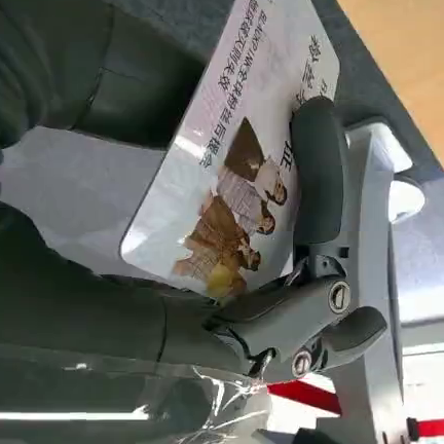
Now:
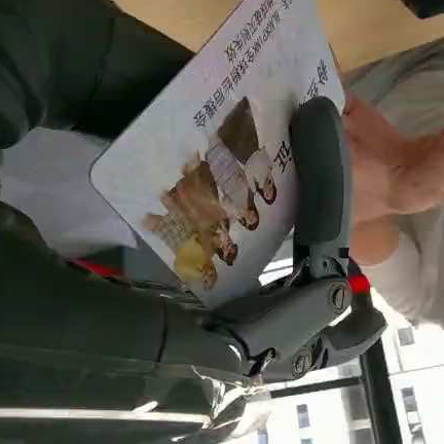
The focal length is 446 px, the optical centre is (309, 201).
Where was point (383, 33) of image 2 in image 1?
out of view
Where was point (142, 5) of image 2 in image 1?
out of view
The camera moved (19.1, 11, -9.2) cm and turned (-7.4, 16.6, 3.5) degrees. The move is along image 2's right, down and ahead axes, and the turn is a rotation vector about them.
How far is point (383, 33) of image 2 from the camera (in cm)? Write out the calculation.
Same point in image 1: out of view, so can't triangulate
Depth ≈ 57.5 cm
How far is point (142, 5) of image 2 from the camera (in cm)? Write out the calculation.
Same point in image 1: out of view, so can't triangulate
Depth ≈ 47.2 cm
